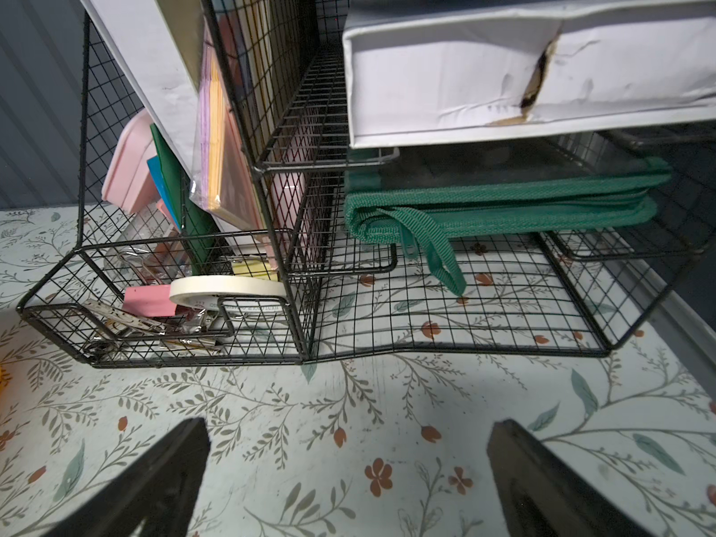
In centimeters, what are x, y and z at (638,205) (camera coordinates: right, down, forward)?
(14.7, -3.1, 16.1)

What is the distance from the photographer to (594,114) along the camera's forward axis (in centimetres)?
12.9

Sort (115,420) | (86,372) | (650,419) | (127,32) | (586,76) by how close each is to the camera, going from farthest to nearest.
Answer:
(86,372) → (115,420) → (650,419) → (127,32) → (586,76)

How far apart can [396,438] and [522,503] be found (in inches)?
4.74

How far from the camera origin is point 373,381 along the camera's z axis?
0.219 meters

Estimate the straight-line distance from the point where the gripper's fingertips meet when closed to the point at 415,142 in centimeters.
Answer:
11.2

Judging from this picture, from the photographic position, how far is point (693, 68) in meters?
0.118

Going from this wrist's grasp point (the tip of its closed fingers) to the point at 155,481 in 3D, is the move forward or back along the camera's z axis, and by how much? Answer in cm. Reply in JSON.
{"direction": "back", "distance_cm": 2.5}

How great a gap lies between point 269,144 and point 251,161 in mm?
23

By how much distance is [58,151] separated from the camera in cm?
42.8

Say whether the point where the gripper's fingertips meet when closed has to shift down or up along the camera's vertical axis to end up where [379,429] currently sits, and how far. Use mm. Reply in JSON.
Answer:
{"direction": "down", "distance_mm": 48}

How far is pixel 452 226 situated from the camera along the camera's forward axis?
6.57 inches

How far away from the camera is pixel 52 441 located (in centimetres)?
20.7

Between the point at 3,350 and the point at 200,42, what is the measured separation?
311mm

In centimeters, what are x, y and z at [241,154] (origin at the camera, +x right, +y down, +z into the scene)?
(-7.6, -7.0, 19.3)

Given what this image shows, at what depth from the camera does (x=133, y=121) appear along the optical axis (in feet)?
0.701

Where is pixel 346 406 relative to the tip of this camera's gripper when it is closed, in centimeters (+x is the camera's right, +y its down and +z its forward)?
(-0.7, 3.9, 11.3)

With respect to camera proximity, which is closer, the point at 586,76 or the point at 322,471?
the point at 586,76

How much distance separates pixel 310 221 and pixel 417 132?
0.443 feet

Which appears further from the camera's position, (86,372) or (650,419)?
(86,372)

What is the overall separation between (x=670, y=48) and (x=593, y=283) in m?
0.181

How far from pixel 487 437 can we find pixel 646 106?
177mm

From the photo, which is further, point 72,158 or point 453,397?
point 72,158

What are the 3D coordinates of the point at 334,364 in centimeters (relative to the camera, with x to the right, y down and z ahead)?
(-1.8, 6.8, 23.0)

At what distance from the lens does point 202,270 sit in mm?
264

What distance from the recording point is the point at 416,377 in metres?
0.218

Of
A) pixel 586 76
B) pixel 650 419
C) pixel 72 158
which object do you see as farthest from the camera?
pixel 72 158
